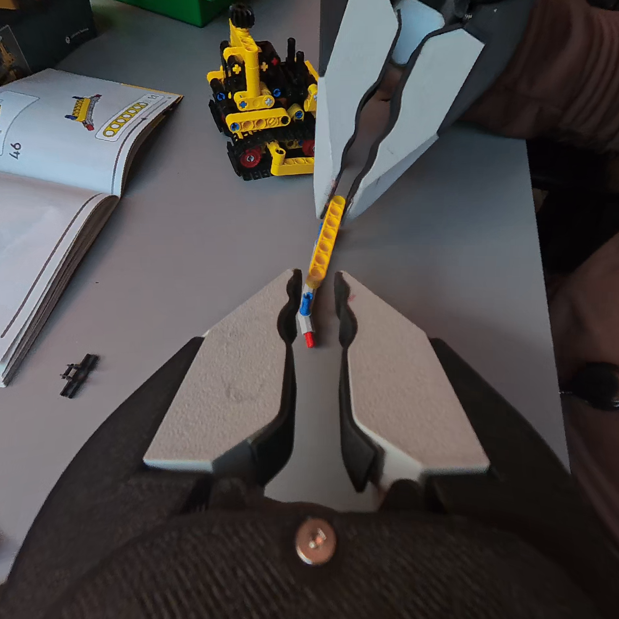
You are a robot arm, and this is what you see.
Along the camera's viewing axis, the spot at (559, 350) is 25.6 cm out.
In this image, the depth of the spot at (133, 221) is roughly 21.0 cm.
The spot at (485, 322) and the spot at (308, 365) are 11.0 cm apart.
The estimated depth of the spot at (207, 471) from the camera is 6.4 cm.
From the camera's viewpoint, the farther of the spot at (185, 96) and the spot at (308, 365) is the spot at (185, 96).
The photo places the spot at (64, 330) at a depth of 17.3 cm.
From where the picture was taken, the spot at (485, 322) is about 19.8 cm away.
